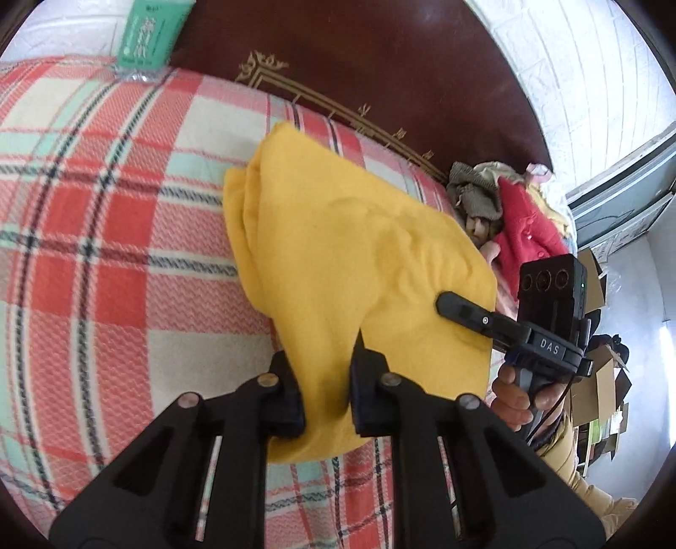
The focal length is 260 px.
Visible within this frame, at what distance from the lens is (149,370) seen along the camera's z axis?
0.399 feet

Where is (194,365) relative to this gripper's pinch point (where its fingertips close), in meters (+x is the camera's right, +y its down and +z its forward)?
(-0.085, 0.028, 0.009)

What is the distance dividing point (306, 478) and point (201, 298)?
0.153 m

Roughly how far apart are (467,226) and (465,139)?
0.529 feet

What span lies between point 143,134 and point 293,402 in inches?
9.73

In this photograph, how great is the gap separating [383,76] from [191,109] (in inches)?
10.09

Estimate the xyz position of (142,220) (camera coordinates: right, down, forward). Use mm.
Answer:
(-136, -34, 151)

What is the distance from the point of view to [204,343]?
14.9 cm

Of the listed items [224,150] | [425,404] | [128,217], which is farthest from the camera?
[224,150]

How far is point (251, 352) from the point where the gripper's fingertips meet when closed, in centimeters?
6.8

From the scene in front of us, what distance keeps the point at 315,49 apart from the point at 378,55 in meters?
0.083

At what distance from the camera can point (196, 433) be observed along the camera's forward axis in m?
0.056

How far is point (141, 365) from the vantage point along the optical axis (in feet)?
0.393

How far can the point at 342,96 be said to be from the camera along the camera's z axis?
318 mm

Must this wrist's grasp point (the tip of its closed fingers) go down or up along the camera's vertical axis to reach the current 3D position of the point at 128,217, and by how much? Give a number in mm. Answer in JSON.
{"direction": "up", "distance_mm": 71}

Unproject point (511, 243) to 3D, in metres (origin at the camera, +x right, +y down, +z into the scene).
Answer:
(0.296, -0.038, 0.341)

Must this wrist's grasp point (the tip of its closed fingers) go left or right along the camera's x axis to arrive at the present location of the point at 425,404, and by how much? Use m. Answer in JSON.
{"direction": "right", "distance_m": 0.030}

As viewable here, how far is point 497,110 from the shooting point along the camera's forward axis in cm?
30.9

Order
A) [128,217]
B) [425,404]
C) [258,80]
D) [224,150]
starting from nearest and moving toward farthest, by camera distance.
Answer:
[425,404] → [128,217] → [224,150] → [258,80]

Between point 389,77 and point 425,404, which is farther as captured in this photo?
point 389,77

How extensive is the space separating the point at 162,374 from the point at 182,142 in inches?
7.68

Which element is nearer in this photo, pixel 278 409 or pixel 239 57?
pixel 278 409

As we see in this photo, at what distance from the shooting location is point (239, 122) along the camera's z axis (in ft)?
0.779

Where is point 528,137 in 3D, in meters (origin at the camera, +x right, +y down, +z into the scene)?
(0.394, -0.257, 0.347)

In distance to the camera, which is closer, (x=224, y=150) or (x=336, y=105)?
(x=224, y=150)

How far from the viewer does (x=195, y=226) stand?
17.6cm

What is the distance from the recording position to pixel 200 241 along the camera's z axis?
17.5cm
